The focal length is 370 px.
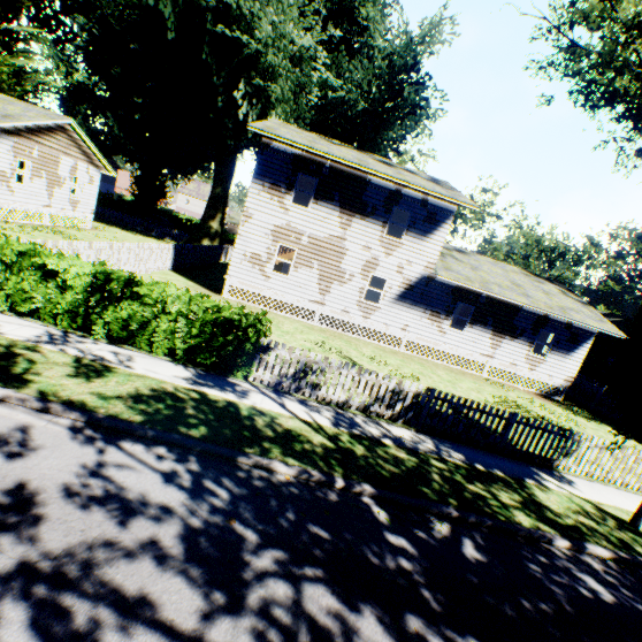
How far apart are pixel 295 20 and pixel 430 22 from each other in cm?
1562

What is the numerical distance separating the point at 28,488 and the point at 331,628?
4010mm

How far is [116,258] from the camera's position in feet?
51.6

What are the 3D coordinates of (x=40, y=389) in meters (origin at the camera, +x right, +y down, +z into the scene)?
(-4.88, 1.21, 6.37)

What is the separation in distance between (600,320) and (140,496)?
77.8 feet

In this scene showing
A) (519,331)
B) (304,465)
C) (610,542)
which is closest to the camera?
(304,465)

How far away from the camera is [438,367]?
19584 millimetres

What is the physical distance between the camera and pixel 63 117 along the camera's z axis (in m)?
22.8

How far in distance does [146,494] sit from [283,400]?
4.38 m

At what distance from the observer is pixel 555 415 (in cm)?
1718

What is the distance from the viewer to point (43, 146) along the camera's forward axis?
22302mm

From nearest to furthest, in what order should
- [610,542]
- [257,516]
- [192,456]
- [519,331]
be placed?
[257,516] → [192,456] → [610,542] → [519,331]

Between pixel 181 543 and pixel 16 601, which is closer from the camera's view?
pixel 16 601

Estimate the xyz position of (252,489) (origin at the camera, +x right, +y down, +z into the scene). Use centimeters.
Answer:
(-108, 268, 572)

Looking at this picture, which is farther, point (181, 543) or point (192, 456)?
point (192, 456)

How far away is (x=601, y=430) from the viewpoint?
1718 centimetres

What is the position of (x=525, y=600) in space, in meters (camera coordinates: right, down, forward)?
(3.00, 4.09, 5.20)

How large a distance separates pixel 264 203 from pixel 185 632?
17.7 m

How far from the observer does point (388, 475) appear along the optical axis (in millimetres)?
7158

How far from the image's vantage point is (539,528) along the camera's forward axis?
22.9 ft

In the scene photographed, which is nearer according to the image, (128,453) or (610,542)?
(128,453)

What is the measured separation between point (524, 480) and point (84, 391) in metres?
10.0

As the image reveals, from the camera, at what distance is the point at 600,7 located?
83.4ft
